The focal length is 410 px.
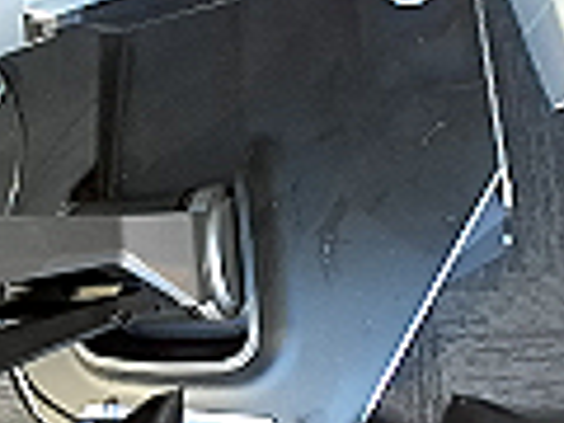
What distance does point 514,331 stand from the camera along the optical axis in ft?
2.109

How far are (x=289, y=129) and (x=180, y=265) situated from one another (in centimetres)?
19.1

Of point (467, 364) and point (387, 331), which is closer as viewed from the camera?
point (387, 331)

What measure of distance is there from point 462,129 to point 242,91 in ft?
0.776

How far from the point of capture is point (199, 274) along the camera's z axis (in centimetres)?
32.8

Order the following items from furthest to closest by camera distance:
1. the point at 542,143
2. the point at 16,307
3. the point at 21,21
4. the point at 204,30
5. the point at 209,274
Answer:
the point at 21,21
the point at 542,143
the point at 204,30
the point at 209,274
the point at 16,307

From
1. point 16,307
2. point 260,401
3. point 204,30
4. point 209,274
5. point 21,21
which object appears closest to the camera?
point 16,307

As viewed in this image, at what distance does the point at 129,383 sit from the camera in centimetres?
42.8

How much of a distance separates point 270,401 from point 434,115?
310 millimetres

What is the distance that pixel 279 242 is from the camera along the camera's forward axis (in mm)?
410

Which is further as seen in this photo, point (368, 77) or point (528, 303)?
point (528, 303)

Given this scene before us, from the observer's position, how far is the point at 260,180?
16.65 inches

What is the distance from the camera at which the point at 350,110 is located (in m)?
0.411

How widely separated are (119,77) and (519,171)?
584 millimetres

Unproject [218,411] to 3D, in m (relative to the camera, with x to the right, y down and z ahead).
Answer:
(-0.064, 0.200, 0.403)

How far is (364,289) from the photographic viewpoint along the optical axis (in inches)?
15.23

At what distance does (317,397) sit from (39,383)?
0.330 meters

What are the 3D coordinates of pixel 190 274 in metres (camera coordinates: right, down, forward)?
(-0.072, 0.050, 0.317)

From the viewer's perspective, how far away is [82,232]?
22.4cm

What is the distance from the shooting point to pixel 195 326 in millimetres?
452

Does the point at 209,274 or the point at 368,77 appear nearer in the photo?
the point at 209,274

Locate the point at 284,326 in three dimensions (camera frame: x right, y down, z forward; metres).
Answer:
(0.002, 0.112, 0.399)

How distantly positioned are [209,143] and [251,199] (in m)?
0.099
